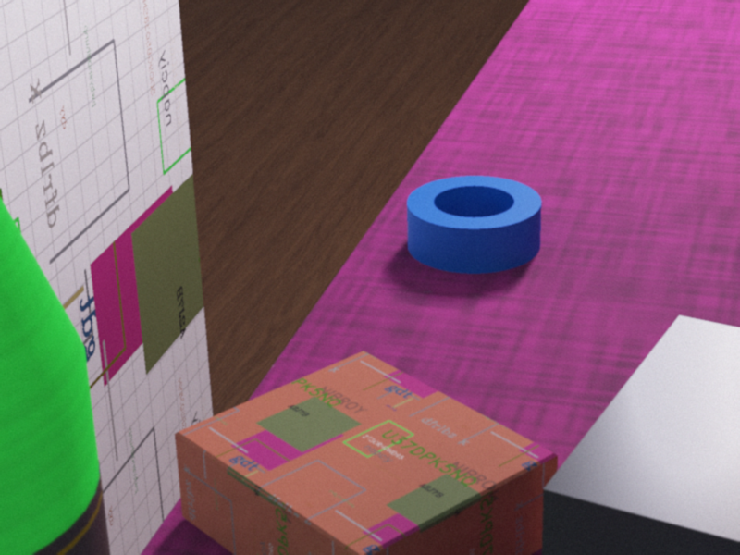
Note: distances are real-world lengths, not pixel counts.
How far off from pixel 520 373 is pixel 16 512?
1.006ft

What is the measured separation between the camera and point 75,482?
26.6 cm

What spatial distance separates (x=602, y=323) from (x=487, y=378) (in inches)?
2.29

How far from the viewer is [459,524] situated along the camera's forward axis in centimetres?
42.1

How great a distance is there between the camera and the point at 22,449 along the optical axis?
0.252 meters

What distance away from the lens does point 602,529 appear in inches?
12.87

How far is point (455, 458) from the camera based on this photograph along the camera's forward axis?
1.440 feet

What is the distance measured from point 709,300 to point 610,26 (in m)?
0.342

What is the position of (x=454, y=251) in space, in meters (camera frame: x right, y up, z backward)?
(0.033, 0.010, -0.610)

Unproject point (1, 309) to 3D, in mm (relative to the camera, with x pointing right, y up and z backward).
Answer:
(-58, -5, -250)

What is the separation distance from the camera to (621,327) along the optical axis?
1.867ft

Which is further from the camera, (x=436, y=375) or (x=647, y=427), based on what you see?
(x=436, y=375)

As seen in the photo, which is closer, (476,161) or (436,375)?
(436,375)

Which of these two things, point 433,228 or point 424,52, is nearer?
point 433,228

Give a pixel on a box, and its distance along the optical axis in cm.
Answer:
(362, 471), 43.4 cm

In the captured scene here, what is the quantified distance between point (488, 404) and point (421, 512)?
0.369 feet

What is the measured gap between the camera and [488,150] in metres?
0.728

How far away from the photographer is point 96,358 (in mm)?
1200
